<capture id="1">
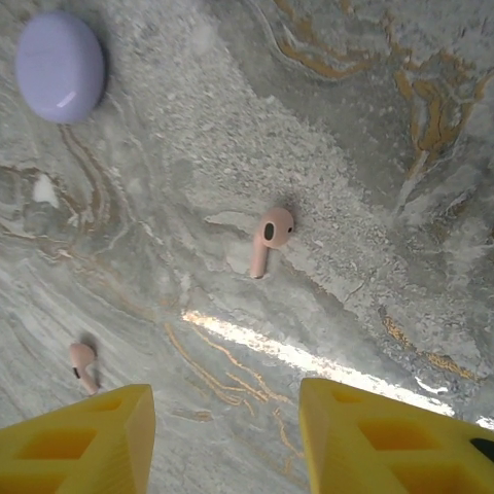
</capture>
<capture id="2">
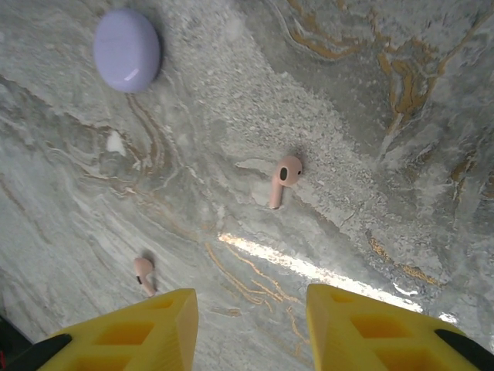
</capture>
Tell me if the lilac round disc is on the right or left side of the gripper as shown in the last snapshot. left
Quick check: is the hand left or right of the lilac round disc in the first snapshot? right
